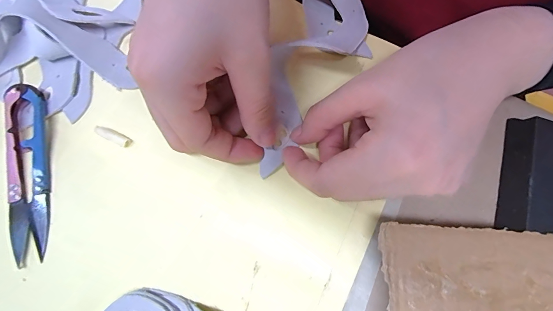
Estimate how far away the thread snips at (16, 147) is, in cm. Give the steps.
Edge pixels: (17, 84), (25, 264)
Real size ≈ 10.0 cm
Apparent size = √((25 - 17)² + (264 - 84)²) = 180 px
Focal length ≈ 310 px
Distance from the camera = focal length × real size / apparent size = 310 × 10.0 / 180 = 17.2 cm
